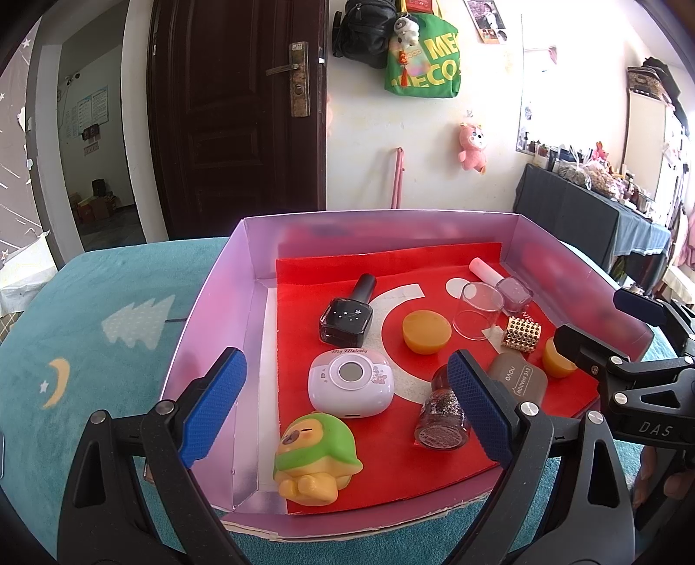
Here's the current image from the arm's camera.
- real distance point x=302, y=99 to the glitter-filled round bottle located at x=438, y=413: 85cm
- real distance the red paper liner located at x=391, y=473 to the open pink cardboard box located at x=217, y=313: 14cm
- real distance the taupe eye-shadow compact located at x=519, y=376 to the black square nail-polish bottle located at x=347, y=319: 13cm
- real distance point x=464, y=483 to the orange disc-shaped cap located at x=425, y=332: 11cm
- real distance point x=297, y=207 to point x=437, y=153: 71cm
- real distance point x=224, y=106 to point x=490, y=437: 103cm
